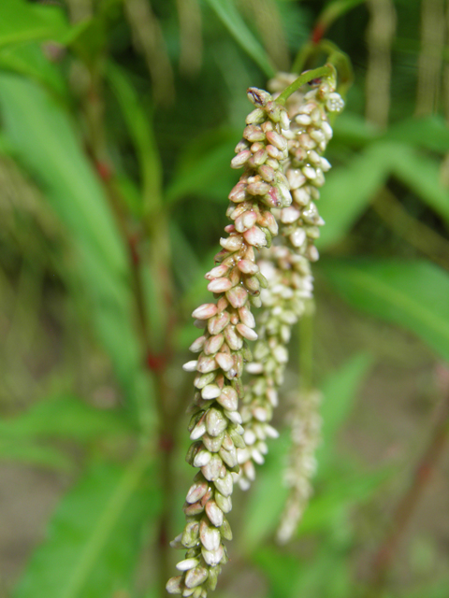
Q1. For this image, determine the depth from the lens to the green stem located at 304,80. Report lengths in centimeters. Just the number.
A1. 7.7

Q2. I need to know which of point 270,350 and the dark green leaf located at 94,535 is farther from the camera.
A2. dark green leaf located at 94,535

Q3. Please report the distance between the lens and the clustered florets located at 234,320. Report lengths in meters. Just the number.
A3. 0.076

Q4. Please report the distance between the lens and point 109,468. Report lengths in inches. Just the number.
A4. 5.9

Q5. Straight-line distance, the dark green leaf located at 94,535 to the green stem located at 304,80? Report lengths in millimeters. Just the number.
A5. 100

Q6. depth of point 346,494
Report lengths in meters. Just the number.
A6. 0.168

